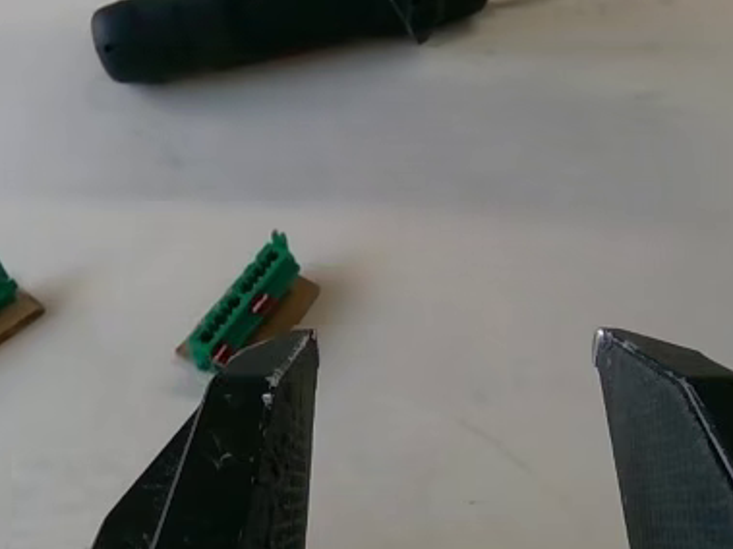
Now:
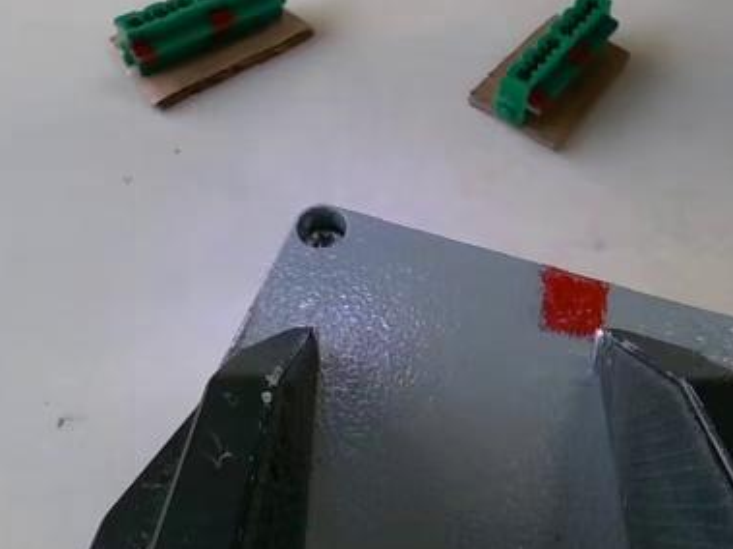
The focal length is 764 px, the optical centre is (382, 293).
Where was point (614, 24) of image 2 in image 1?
[295, 267]
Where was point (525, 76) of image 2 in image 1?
[207, 337]
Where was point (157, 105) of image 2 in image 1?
out of view
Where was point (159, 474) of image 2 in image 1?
on the gripper
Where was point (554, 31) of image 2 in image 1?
[235, 291]
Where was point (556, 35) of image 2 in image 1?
[236, 294]
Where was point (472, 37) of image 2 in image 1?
[183, 292]
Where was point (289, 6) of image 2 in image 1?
[22, 289]
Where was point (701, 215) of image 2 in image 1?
[368, 436]
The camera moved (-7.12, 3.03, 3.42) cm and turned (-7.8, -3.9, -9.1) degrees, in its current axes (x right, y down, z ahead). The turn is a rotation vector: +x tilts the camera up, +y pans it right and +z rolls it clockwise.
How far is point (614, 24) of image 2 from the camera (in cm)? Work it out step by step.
Same point in image 1: (295, 267)
Lens distortion: small
Corrected for the turn = (295, 267) rotated by (7.8, 3.9, 9.1) degrees = (360, 153)
Parallax in x = 360 - 614 = -254 px
Pixels from centre = 360 - 382 = -22 px
Depth = (focal length * move right - pixels from centre * move ahead) / parallax = (764 * (-7.12) - (-22) * 3.42) / (-254) = (-5439.68 - (-75.24)) / (-254) = -5364.44 / (-254) = 21.1 cm
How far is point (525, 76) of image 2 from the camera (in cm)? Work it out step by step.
Same point in image 1: (207, 337)
Lens distortion: small
Corrected for the turn = (207, 337) rotated by (7.8, 3.9, 9.1) degrees = (264, 209)
Parallax in x = 264 - 525 = -261 px
Pixels from centre = 264 - 382 = -118 px
Depth = (focal length * move right - pixels from centre * move ahead) / parallax = (764 * (-7.12) - (-118) * 3.42) / (-261) = (-5439.68 - (-403.56)) / (-261) = -5036.12 / (-261) = 19.3 cm
